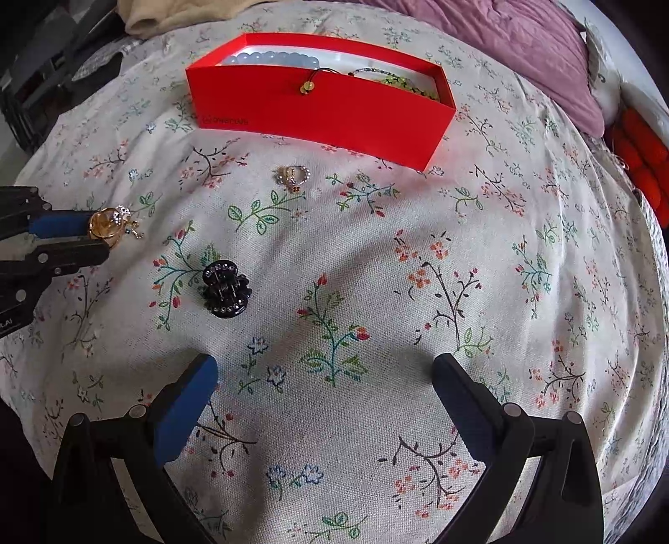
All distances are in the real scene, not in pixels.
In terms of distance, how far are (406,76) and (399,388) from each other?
22.3cm

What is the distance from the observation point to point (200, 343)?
107 millimetres

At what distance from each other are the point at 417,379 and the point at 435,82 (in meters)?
0.216

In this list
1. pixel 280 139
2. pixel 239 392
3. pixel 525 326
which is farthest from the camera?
pixel 280 139

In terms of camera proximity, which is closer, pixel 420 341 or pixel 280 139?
pixel 420 341

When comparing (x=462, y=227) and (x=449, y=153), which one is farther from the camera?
(x=449, y=153)

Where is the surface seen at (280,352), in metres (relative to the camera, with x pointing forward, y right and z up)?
(0.110, -0.021, -0.030)

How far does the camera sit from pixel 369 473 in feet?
0.286

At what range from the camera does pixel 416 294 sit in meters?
0.121

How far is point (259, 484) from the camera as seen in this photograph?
0.081 meters

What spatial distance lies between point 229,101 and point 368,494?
23.9 centimetres

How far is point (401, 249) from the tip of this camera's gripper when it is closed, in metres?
0.066

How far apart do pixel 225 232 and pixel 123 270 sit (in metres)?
0.067

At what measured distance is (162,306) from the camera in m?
0.109

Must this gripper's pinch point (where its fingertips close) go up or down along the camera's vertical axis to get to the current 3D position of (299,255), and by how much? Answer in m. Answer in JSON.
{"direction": "up", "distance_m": 0.050}

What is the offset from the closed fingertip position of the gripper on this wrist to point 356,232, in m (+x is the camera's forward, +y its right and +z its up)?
(0.004, 0.014, 0.063)

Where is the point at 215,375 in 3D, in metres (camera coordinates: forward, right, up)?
(0.100, -0.049, -0.041)

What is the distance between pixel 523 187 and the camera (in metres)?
0.168

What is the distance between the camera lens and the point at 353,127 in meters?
0.144

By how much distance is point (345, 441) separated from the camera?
0.303 feet

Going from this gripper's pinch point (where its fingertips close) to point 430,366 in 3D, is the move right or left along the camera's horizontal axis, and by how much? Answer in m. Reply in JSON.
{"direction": "right", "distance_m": 0.047}

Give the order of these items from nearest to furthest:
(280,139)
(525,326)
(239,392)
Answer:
(239,392), (525,326), (280,139)

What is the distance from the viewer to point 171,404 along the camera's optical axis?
6.7cm

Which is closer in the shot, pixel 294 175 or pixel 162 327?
pixel 162 327

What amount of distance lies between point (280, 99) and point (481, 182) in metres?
0.157

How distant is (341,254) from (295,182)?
0.054 meters

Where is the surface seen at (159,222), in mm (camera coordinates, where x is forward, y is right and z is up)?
(125, -99, 36)
